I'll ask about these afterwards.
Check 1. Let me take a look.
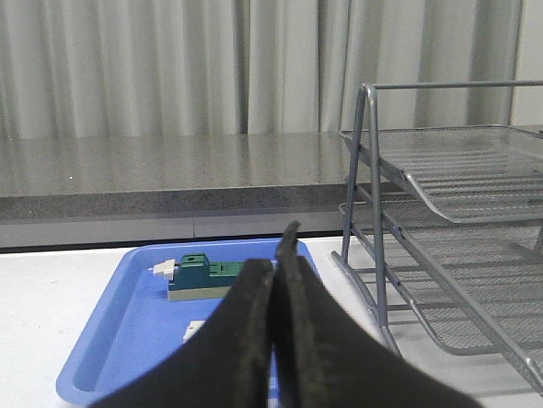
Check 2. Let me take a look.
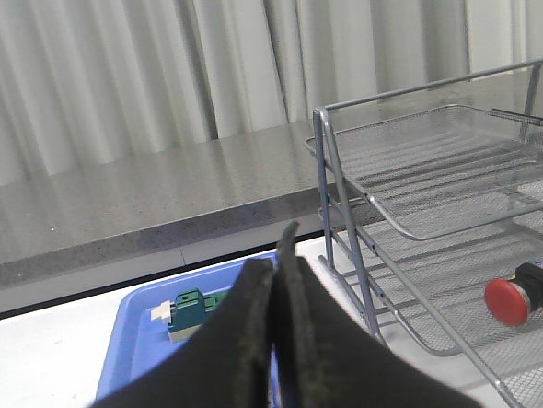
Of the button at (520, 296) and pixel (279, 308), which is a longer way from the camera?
The button at (520, 296).
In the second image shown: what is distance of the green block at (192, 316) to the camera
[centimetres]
About 57.6cm.
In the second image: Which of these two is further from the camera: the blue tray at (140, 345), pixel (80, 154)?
My answer is pixel (80, 154).
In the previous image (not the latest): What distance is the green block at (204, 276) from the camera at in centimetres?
Roughly 55.1cm from the viewpoint.
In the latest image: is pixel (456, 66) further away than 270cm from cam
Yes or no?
No.
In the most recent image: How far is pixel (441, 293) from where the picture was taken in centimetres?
Roughly 55.2cm from the viewpoint.
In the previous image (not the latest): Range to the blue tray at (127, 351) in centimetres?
Its depth is about 45.8cm.
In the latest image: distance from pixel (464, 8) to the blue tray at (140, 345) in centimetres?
About 122.7cm apart.
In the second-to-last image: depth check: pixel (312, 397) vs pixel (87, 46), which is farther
That would be pixel (87, 46).
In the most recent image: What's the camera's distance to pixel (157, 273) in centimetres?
Somewhere near 75.3cm.
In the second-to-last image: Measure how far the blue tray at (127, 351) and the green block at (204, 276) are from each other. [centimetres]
approx 12.5cm
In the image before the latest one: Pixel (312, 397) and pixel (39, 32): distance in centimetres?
The distance is about 128.6cm.
